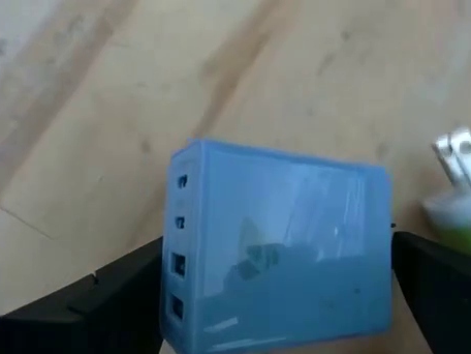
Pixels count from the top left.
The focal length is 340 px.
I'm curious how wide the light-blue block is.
5.8 centimeters

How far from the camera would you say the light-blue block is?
7.6 centimeters

